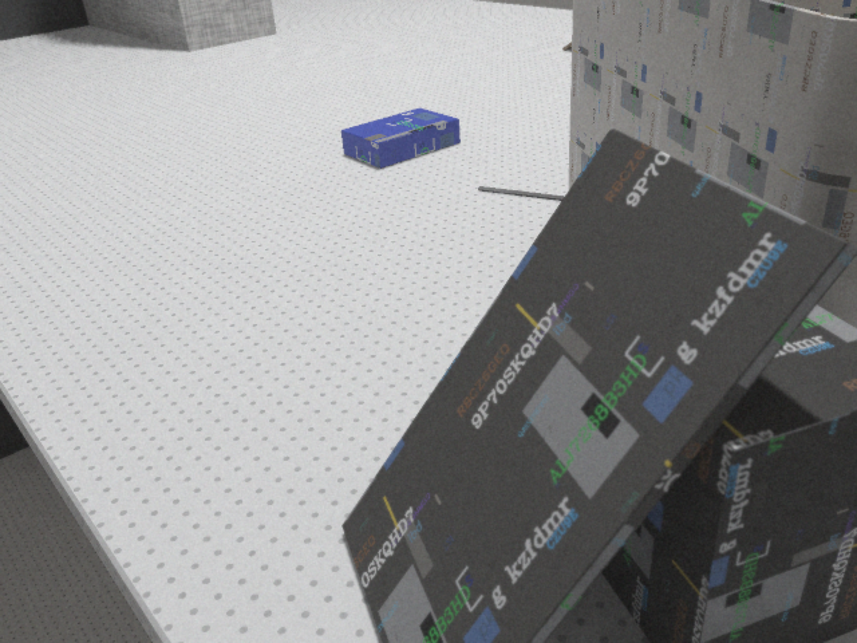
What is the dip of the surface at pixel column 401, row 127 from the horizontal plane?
1°
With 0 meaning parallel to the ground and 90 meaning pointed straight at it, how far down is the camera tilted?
31°
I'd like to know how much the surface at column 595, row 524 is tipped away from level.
51°
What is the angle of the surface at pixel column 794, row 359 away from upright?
90°
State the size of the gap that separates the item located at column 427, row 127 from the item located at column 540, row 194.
10.8 centimetres
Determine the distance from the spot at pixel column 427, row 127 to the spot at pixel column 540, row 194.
16.3 centimetres
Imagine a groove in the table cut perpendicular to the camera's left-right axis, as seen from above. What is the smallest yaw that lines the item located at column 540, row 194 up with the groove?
60°
